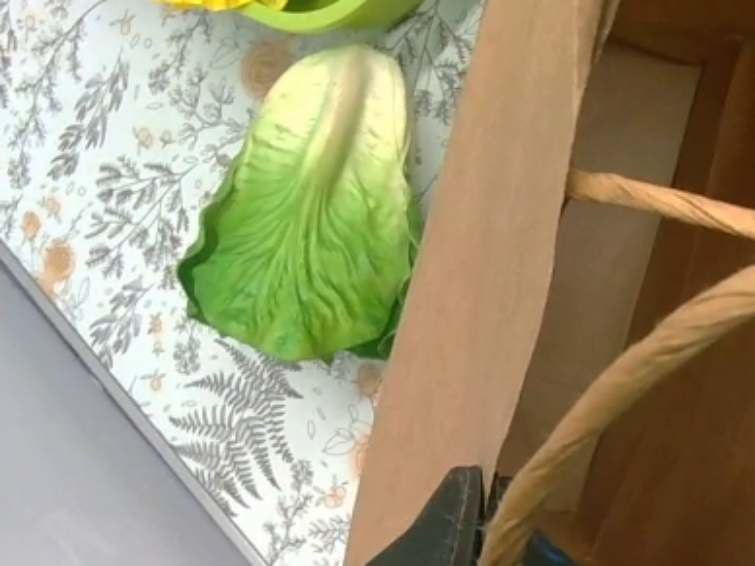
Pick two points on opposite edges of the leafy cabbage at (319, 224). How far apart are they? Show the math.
Actual span ≈ 17.2 cm
Opposite edges: (263, 351), (393, 60)
Apparent span = √((393 − 263)² + (351 − 60)²) = 319 px
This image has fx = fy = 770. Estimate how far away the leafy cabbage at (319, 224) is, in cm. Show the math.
Distance = focal length × actual span / apparent span = 770 × 17.2 / 319 = 41.5 cm
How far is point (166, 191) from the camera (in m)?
0.525
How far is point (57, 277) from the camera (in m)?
0.569
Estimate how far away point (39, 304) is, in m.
0.600
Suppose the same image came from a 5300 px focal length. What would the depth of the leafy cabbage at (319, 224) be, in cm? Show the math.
Distance = focal length × actual span / apparent span = 5300 × 17.2 / 319 = 285.8 cm
